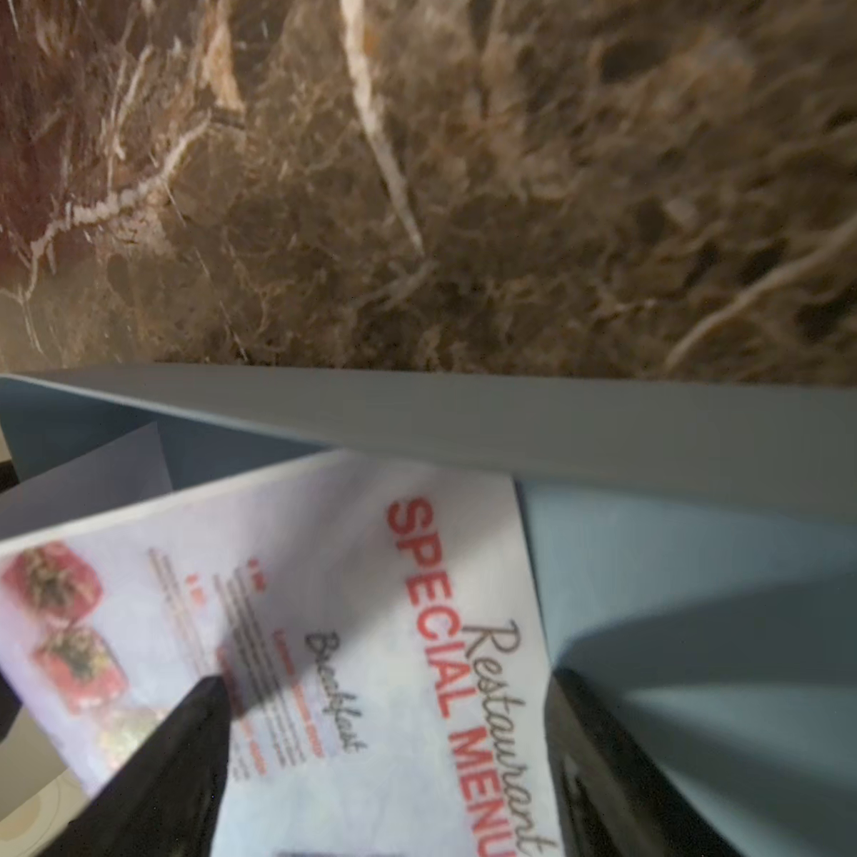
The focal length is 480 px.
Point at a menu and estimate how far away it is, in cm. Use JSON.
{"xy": [328, 578], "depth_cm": 8.8}
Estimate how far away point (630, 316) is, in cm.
6.8
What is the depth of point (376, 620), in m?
0.090
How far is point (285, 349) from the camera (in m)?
0.119
